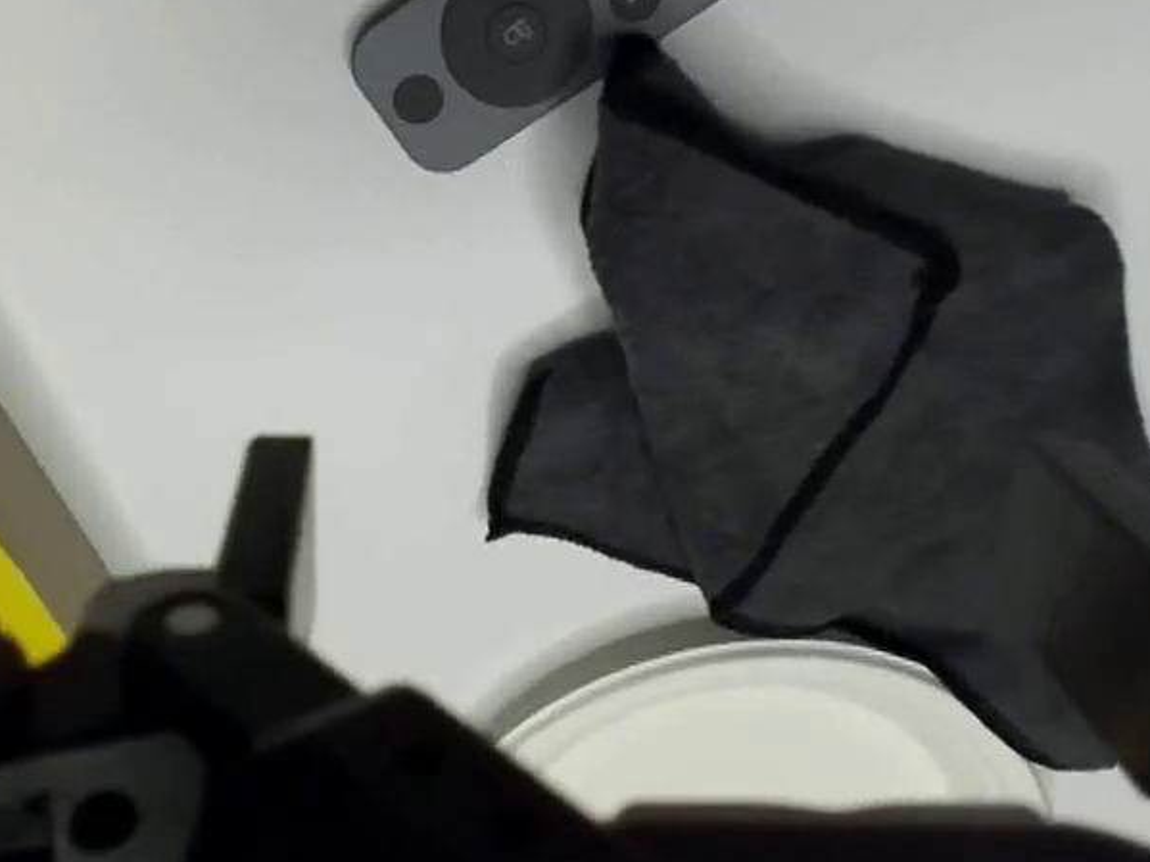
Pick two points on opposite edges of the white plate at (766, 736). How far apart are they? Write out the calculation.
Actual size ~ 15.6 cm
Edge pixels: (513, 730), (987, 728)
Size in pixels = sqrt((987 - 513)**2 + (730 - 728)**2) = 474 px
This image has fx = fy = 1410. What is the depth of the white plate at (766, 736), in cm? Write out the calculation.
Distance from the camera = focal length * actual size / size in pixels = 1410 * 15.6 / 474 = 46.4 cm
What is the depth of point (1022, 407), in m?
0.39
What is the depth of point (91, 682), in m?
0.12
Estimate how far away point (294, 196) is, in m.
0.38
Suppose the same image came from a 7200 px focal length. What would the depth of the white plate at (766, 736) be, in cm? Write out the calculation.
Distance from the camera = focal length * actual size / size in pixels = 7200 * 15.6 / 474 = 237.0 cm
